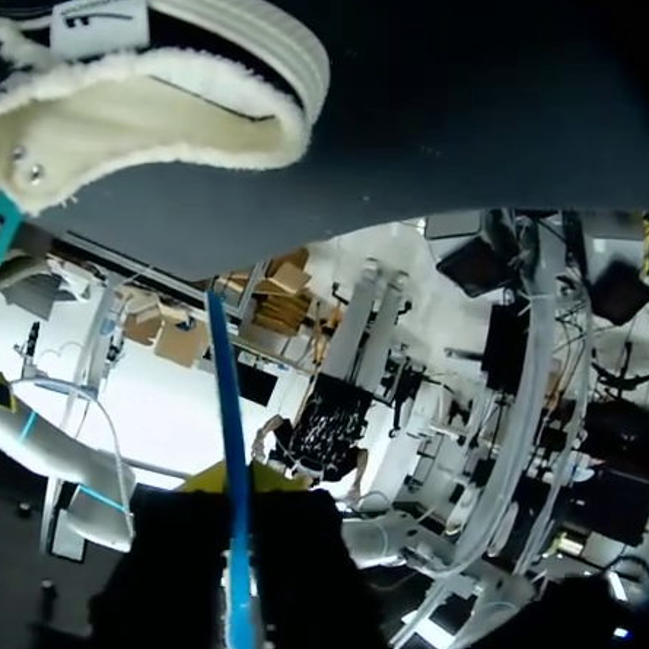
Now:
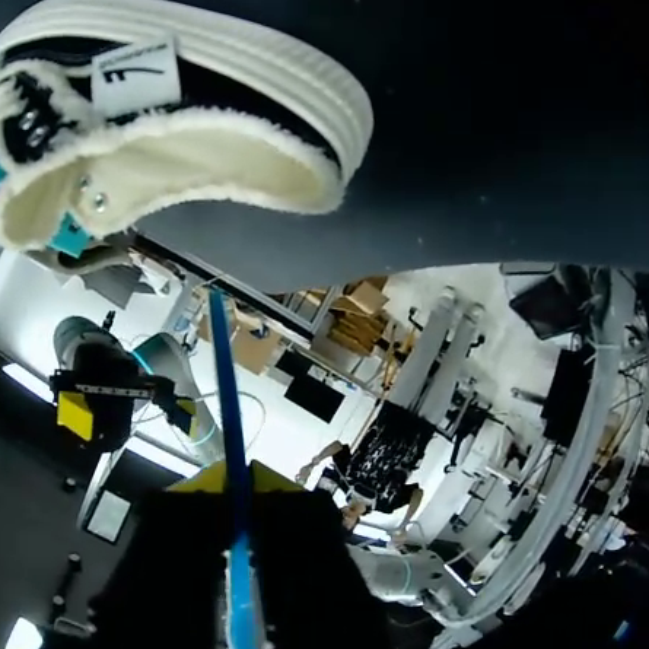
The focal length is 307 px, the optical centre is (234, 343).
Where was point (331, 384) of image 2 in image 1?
[263, 367]
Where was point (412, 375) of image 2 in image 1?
[343, 348]
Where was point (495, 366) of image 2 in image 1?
[425, 330]
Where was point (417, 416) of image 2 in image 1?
[354, 386]
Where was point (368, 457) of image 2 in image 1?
[310, 430]
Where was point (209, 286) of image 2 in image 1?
[131, 283]
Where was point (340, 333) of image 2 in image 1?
[264, 316]
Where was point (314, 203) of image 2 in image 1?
[274, 156]
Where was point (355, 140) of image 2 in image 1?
[318, 93]
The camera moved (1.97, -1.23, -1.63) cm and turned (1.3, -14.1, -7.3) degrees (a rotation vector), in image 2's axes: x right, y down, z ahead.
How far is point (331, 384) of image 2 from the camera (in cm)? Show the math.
In image 1: (263, 367)
Lens distortion: small
Corrected for the turn = (263, 367) rotated by (-1.3, 14.1, 7.3) degrees = (339, 384)
Disparity in x = 339 - 331 = 8 px, too small to triangulate
Depth ≈ 316.3 cm
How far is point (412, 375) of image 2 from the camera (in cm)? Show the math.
In image 1: (343, 348)
Lens distortion: too large to triangulate
Depth ≈ 153.0 cm
